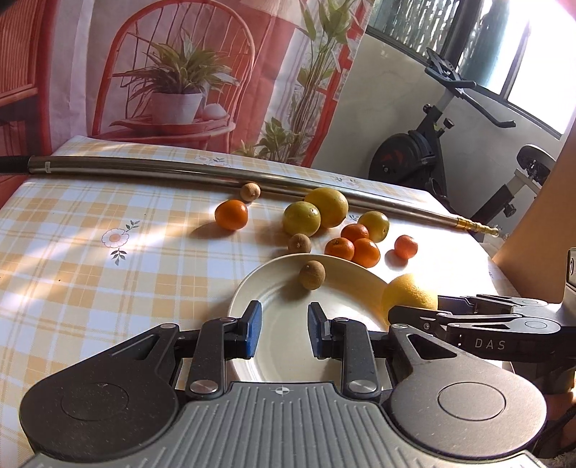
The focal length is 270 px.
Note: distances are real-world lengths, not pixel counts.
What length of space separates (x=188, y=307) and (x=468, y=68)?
2.008 m

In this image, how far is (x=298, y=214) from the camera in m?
0.319

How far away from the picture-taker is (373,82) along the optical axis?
1267 millimetres

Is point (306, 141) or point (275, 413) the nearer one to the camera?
point (275, 413)

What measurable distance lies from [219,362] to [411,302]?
18.0 cm

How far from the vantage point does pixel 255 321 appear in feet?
0.392

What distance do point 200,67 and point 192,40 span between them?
7.8 centimetres

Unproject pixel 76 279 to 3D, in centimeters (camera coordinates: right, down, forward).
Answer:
(-19.1, 3.3, 19.3)

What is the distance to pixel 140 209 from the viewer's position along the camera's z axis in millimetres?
293

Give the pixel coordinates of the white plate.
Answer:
[273,288]

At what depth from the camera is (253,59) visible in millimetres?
619

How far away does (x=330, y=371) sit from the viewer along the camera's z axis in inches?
7.98

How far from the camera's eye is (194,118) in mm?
621

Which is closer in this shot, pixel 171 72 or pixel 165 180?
pixel 165 180

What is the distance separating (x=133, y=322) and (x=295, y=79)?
861 millimetres

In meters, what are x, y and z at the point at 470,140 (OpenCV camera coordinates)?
(0.986, -0.543, 1.087)

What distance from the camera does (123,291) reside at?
0.675ft

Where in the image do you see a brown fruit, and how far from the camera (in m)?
(313, 275), 0.253 m

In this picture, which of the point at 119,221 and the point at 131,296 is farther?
the point at 119,221
